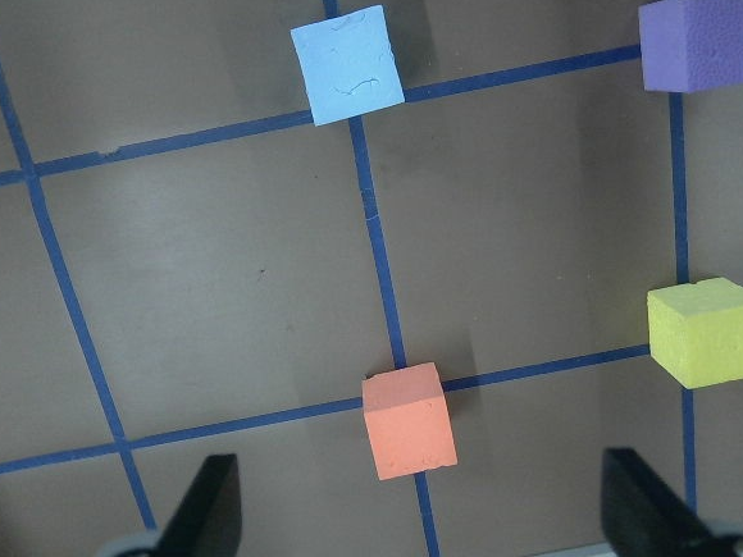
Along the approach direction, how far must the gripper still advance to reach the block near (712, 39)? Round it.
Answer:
0.23 meters
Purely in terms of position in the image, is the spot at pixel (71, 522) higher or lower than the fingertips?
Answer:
Lower
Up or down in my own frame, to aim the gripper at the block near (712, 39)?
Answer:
Up
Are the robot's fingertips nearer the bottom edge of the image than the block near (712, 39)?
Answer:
Yes
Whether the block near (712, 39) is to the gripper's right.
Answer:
Yes
